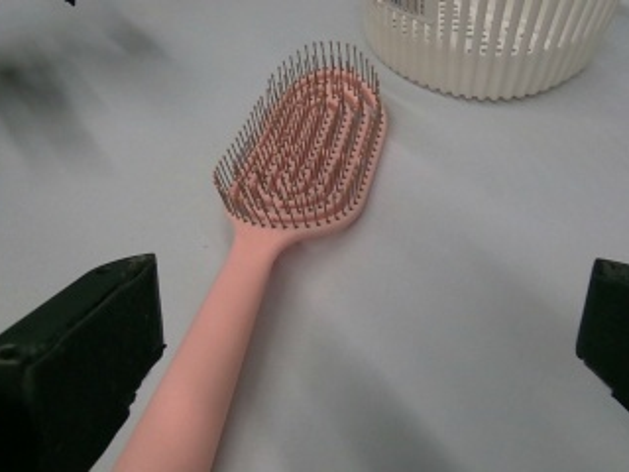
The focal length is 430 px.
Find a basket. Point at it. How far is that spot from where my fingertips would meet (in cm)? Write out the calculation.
Where the fingertips would meet: at (359, 260), depth ≈ 11.2 cm
Basket: at (484, 50), depth ≈ 22.0 cm
Ahead = object depth − fingertip depth = 22.0 − 11.2 = 10.8 cm
Right of the fingertips ≈ 7.3 cm
Down from the fingertips ≈ -10.3 cm
Straight-line distance = √(ahead² + right² + down²) = √(10.8² + 7.3² + (-10.3)²) = 16.6 cm
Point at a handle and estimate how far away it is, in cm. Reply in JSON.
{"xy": [173, 441], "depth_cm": 13.5}
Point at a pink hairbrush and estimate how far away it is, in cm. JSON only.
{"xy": [295, 170], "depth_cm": 21.6}
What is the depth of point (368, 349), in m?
0.171
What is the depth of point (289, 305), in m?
0.186
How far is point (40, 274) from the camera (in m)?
0.215
